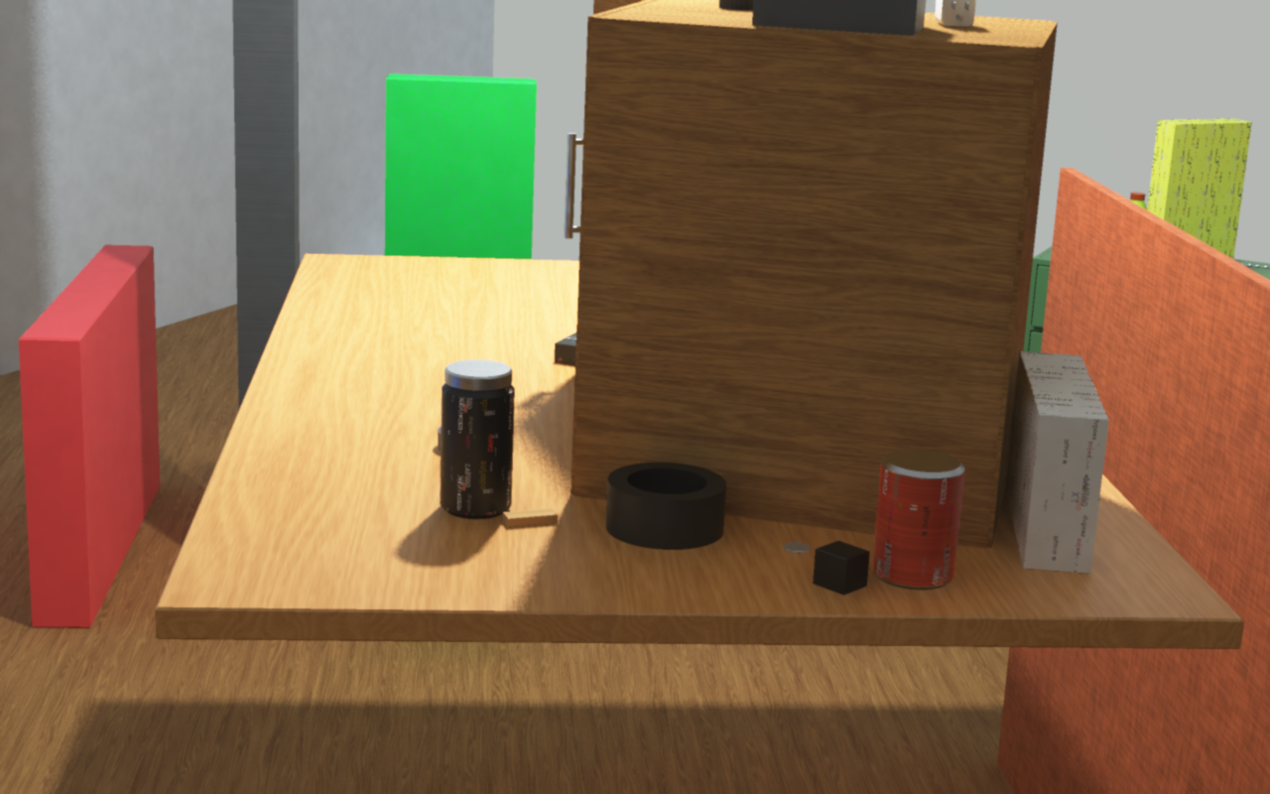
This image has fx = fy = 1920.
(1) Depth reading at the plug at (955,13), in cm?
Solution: 183 centimeters
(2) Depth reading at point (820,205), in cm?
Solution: 177 centimeters
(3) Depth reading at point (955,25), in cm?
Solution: 184 centimeters
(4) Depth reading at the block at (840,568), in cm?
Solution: 168 centimeters
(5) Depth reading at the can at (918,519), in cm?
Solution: 168 centimeters
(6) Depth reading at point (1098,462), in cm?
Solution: 173 centimeters
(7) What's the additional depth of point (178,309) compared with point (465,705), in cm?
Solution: 248 centimeters
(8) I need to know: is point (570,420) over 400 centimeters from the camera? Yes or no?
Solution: No
